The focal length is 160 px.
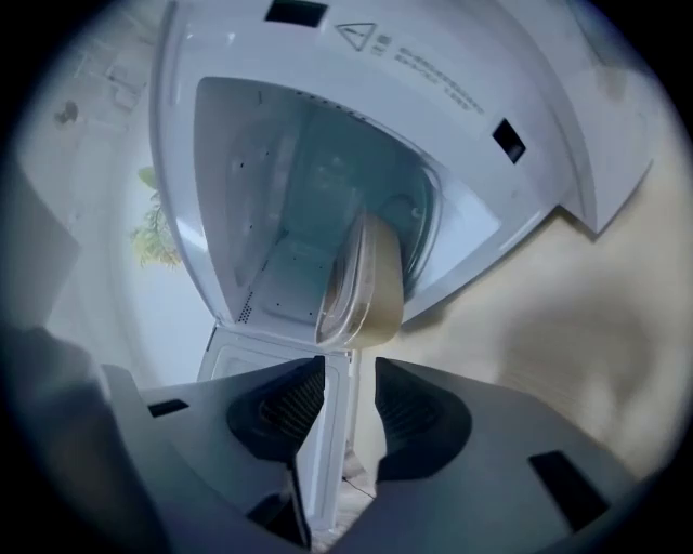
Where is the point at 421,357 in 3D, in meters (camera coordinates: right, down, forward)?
(0.082, 0.090, 0.165)

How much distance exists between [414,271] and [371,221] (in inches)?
2.56

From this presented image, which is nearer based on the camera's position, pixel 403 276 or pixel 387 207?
pixel 403 276

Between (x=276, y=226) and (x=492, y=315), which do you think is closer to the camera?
(x=492, y=315)

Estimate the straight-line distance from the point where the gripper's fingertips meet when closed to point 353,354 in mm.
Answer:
196

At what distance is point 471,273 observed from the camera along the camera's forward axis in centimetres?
11.2

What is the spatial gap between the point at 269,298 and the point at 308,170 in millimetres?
257

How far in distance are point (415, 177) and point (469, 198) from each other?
10.4 centimetres

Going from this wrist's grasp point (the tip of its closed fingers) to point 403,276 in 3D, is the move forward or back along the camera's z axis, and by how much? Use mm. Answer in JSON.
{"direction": "forward", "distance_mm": 52}

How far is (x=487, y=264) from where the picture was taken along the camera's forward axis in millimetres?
103

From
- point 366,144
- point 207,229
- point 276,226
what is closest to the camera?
point 207,229

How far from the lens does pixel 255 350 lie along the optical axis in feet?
0.722

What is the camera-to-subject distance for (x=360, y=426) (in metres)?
0.206

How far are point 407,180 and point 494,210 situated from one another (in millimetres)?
167

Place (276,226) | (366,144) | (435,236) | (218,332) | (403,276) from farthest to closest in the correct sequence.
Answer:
(276,226), (366,144), (218,332), (403,276), (435,236)

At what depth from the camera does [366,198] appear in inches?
12.29

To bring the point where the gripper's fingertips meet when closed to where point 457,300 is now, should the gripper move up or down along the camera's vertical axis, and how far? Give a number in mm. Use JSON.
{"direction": "up", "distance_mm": 31}

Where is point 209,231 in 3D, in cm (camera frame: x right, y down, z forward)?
(-10.2, -3.4, 9.5)

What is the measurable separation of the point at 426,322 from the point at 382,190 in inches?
9.55

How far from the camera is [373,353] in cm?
25.4

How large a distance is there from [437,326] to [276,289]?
280 millimetres

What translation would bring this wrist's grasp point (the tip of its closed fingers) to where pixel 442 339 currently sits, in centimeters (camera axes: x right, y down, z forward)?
(10.2, 1.0, 4.2)

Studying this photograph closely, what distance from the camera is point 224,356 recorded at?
19.5 cm

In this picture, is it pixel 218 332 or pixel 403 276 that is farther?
pixel 218 332

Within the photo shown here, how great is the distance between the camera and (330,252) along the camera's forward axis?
0.417 meters

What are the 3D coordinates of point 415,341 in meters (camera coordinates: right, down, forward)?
(0.080, 0.077, 0.183)

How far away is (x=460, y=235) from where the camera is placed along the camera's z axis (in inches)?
4.37
